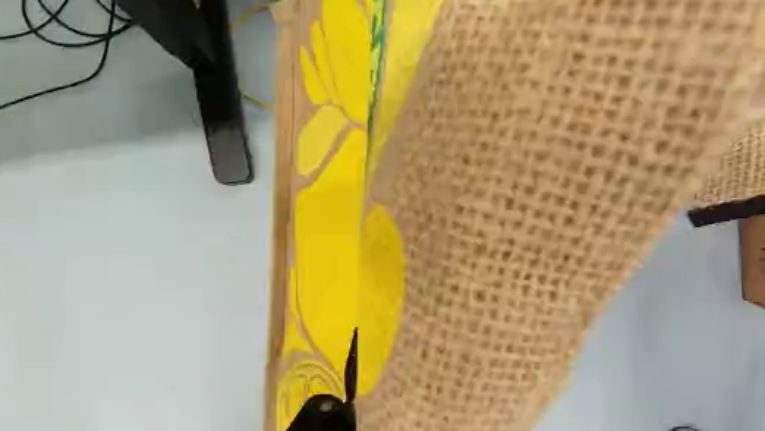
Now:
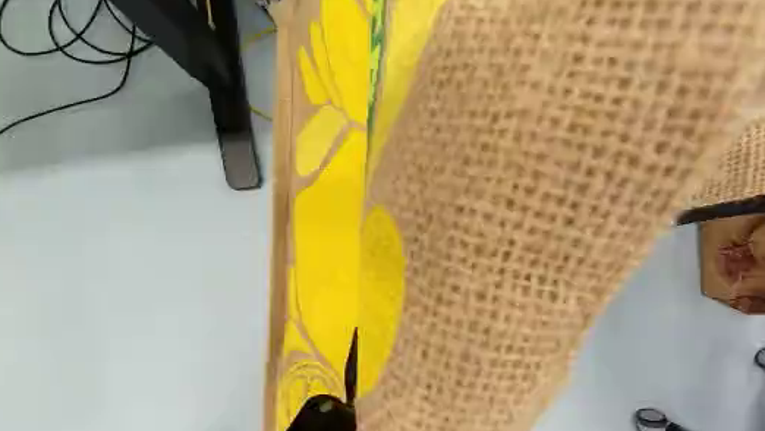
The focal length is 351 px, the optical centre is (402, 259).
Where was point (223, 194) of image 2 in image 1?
[212, 189]
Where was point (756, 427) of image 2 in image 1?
out of view
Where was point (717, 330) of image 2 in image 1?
[760, 339]
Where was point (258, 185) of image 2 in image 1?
[249, 179]
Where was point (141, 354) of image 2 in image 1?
[121, 366]
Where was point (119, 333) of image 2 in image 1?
[97, 344]
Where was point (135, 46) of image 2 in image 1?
[114, 26]
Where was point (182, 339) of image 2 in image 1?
[166, 350]
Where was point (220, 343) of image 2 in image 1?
[208, 355]
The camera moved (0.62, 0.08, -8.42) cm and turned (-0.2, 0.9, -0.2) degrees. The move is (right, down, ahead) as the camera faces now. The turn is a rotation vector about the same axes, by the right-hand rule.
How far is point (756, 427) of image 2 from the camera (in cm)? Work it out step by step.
In image 1: out of view, so can't triangulate
Depth: about 93.6 cm
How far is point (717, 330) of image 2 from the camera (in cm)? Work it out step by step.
In image 1: (760, 339)
Lens distortion: too large to triangulate
Depth: about 91.0 cm
